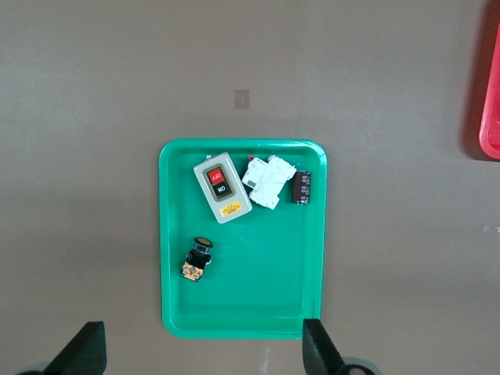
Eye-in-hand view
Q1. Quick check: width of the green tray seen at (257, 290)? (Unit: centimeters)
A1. 26.2 cm

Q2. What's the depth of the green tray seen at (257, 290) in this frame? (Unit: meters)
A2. 0.576 m

